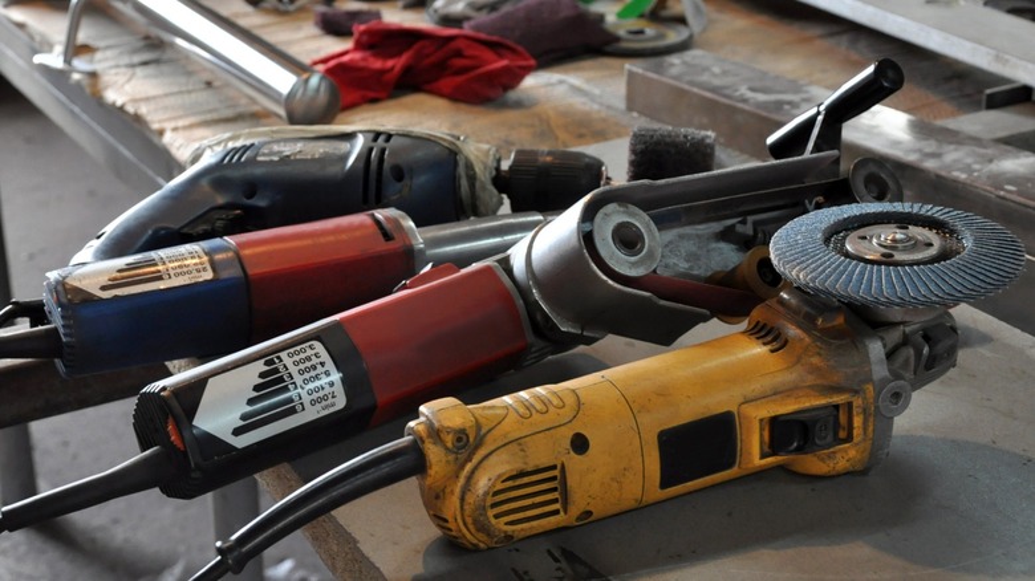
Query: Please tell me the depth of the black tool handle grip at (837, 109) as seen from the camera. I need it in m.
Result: 1.056m
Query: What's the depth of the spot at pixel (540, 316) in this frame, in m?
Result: 0.970m
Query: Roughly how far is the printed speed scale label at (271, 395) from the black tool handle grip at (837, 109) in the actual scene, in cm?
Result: 37.2cm
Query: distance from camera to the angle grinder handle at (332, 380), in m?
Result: 0.924m
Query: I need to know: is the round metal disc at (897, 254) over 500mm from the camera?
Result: Yes
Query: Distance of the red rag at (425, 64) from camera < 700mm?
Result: No
